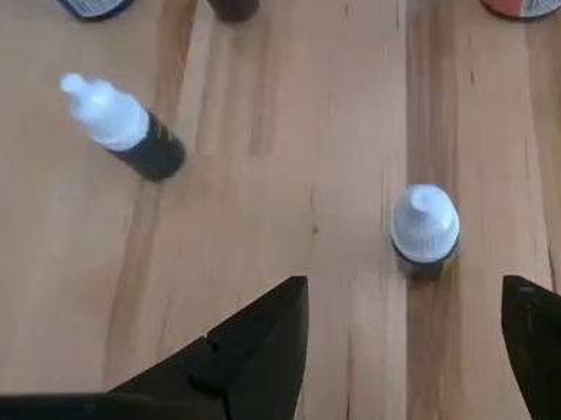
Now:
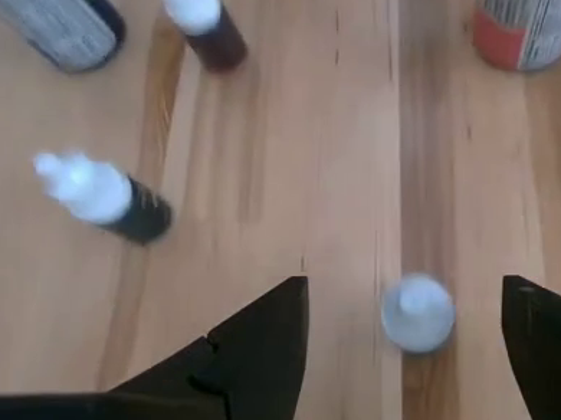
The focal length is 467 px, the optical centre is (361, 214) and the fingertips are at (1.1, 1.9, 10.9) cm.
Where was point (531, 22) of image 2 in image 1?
out of view
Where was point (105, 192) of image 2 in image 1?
[125, 117]
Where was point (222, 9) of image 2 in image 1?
out of view
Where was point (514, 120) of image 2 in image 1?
[515, 65]
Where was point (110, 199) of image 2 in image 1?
[128, 125]
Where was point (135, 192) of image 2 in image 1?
[152, 123]
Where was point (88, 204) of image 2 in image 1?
[108, 128]
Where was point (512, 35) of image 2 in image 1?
out of view
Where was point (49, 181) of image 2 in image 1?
[73, 100]
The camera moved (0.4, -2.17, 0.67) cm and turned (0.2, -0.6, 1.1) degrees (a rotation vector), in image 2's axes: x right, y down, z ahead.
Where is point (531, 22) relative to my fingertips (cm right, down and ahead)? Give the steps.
In image 1: out of view, so can't triangulate
Depth ≈ 14.6 cm
Right of the camera = (x − centre x) × depth ÷ focal length = (531 − 361) × 14.6 ÷ 467 = 5.3 cm
Down from the camera = (y − centre y) × depth ÷ focal length = (22 − 214) × 14.6 ÷ 467 = -6.0 cm
Offset = (right, down, depth) − fingertips = (5.3, -6.0, 14.6) − (1.1, 1.9, 10.9) = (4.2, -7.9, 3.7) cm
Would the fingertips close on that exact spot? no
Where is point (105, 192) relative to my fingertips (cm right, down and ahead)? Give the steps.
In image 1: (125, 117)
Lens distortion: small
Corrected for the turn = (125, 117) rotated by (-0.2, 0.6, -1.1) degrees = (129, 124)
Disparity in y = 124 − 192 = -68 px
Pixels from centre = 124 − 214 = -90 px
Depth = (focal length × move down − pixels from centre × move ahead) ÷ disparity = (467 × (-2.17) − (-90) × 0.67) ÷ (-68) = (-1013.39 − (-60.3)) ÷ (-68) = -953.09 ÷ (-68) = 14.0 cm
Right of the camera = (x − centre x) × depth ÷ focal length = (105 − 361) × 14.0 ÷ 467 = -7.7 cm
Down from the camera = (y − centre y) × depth ÷ focal length = (192 − 214) × 14.0 ÷ 467 = -0.7 cm
Offset = (right, down, depth) − fingertips = (-7.7, -0.7, 14.0) − (1.1, 1.9, 10.9) = (-8.8, -2.6, 3.1) cm
Would the fingertips close on that exact spot? no
